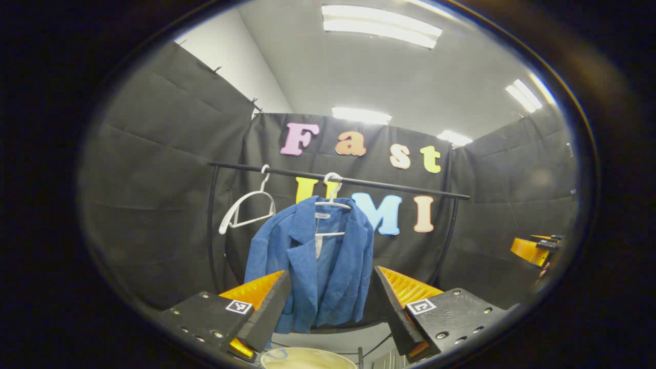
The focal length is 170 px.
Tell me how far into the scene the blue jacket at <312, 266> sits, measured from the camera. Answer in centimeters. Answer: 35.1 cm
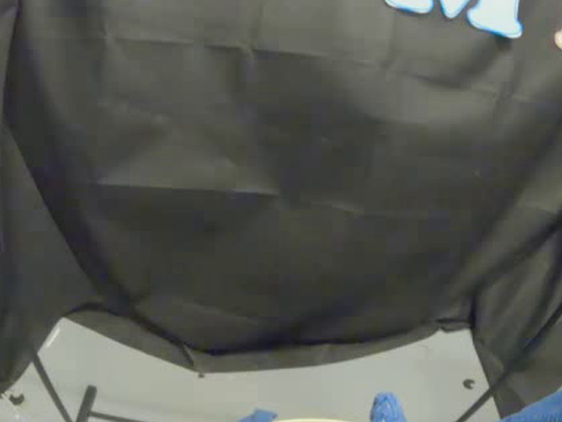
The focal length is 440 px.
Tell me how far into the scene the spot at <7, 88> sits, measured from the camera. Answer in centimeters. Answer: 87.4 cm
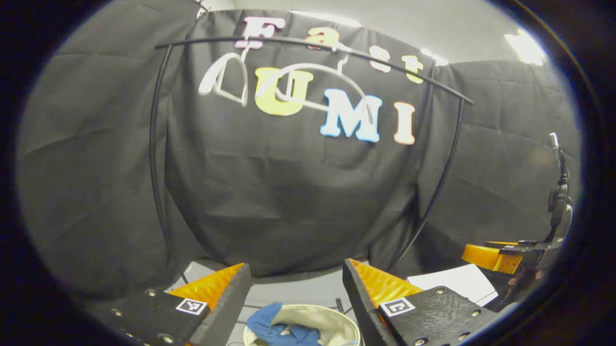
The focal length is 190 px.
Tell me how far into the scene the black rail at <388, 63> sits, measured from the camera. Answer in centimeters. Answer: 36.8 cm
